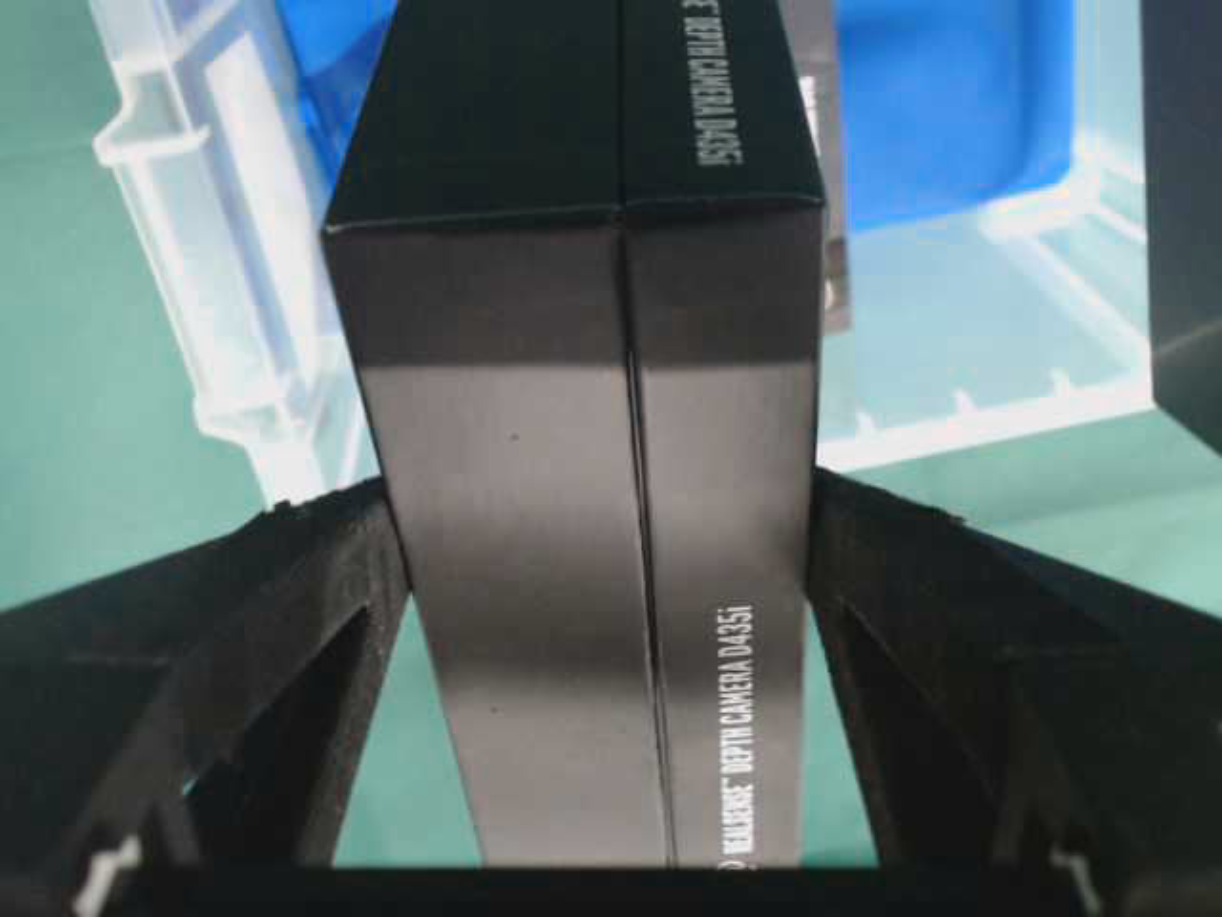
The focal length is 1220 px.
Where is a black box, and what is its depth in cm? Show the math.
Location: (575, 423)
Edges: (375, 433), (816, 433)
Size in the image = 816 - 375 = 441 px
Actual size: about 4.9 cm
Distance = focal length * actual size / size in the image = 1220 * 4.9 / 441 = 13.6 cm
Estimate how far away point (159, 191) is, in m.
0.303
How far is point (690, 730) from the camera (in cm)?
16.6
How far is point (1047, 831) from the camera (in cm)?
9.0
